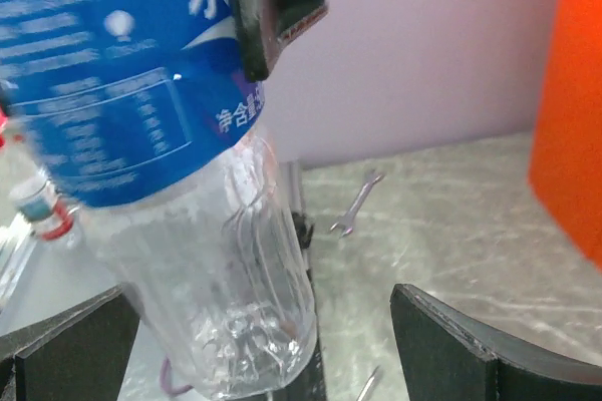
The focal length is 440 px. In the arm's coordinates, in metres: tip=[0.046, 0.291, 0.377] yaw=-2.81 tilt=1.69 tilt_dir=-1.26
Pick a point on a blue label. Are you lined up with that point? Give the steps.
Blue label: pixel (134, 99)
Spot straight below the gripper: (266, 293)
Gap right in the picture ≈ -0.011 m
Gap up in the picture ≈ -0.011 m, after correcting for the viewing angle (in raw pixels, the point is above the landing spot)
Picture right, in the arm's axes = (cos(yaw), sin(yaw)) = (cos(-2.81), sin(-2.81)) = (-0.946, -0.326)
Picture up, in the arm's axes = (-sin(yaw), cos(yaw)) = (0.326, -0.946)
Move = gap right × picture right + gap up × picture up = -0.011 × (-0.946, -0.326) + (-0.011) × (0.326, -0.946) = (0.007, 0.014) m
Target = tip + move = (0.046, 0.291) + (0.007, 0.014) = (0.053, 0.305) m
Length of the move = √(0.007² + 0.014²) = 0.016 m
Lined up (within 0.02 m)? 0.016 < 0.02, so yes
